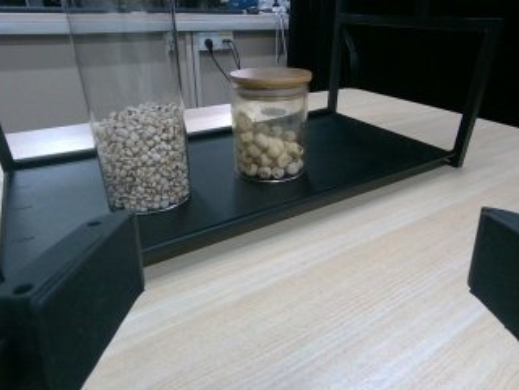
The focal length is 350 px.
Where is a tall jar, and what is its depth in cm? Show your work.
Position in the image: (124, 33)
Endpoints: (88, 108), (181, 97)
Apparent span = sqrt((181 - 88)**2 + (108 - 97)**2) = 94 px
True span ~ 6.3 cm
Distance from the camera = focal length * true span / apparent span = 350 * 6.3 / 94 = 23.5 cm
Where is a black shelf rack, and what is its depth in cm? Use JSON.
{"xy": [364, 158], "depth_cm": 38.7}
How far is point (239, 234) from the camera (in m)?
0.268
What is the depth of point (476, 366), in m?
0.168
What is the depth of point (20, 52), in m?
1.392
